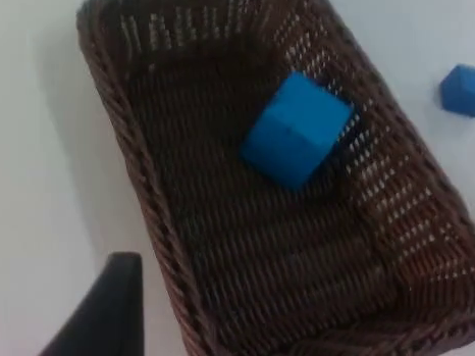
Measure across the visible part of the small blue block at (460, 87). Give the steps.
True span ≈ 4.2 cm
Endpoints: (460, 64), (460, 114)
Span in pixels = 114 - 64 = 50 px
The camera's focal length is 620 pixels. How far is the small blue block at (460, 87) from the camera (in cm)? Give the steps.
Depth = focal length * true span / span in pixels = 620 * 4.2 / 50 = 52.1 cm
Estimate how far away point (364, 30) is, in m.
0.579
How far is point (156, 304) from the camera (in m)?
0.391
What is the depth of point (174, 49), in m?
0.487
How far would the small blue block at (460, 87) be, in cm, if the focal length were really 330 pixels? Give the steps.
Depth = focal length * true span / span in pixels = 330 * 4.2 / 50 = 27.7 cm
